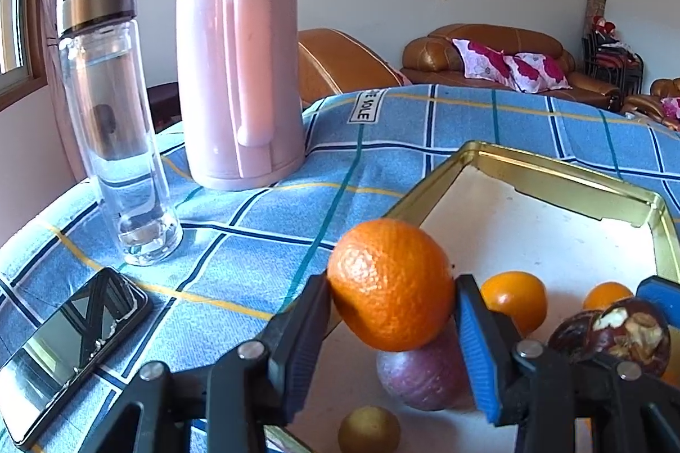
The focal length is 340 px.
Query: If the dark fruit at pixel (630,331) were dragged vertically to the bottom of the photo, would the bottom-left quarter contain it?
(1) yes (2) no
Result: 2
Query: Suppose someone at the camera is told the dark fruit at pixel (630,331) is leftward of the orange at pixel (389,275). Were they told the truth?
(1) yes (2) no
Result: 2
